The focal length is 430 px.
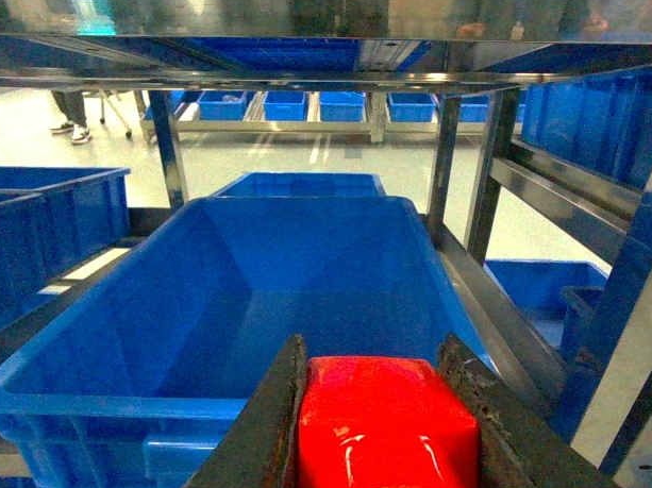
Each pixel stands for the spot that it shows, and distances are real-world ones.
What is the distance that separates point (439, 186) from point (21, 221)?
850mm

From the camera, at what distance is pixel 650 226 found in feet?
0.987

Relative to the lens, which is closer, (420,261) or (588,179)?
(420,261)

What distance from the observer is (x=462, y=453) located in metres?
0.071

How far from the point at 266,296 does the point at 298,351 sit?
2.017 feet

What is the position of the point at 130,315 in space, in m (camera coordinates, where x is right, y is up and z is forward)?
(-0.193, -0.071, 0.424)

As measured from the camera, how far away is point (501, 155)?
3.136 feet

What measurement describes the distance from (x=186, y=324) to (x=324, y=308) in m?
0.204

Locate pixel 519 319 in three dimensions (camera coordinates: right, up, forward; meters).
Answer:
(0.280, -0.110, 0.609)

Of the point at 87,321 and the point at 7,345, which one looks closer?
the point at 87,321

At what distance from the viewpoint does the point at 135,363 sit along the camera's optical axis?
0.427 metres

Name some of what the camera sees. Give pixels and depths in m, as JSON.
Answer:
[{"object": "red block", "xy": [386, 431], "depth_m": 0.069}, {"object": "blue crate", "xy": [254, 297], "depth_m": 0.691}, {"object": "shelf", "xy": [484, 192], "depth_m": 0.989}]

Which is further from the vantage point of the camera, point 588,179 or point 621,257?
point 588,179

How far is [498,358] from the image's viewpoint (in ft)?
1.967

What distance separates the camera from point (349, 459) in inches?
2.59

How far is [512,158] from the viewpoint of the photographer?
3.151 feet

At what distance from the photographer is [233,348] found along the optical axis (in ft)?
1.882

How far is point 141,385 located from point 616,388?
0.445m
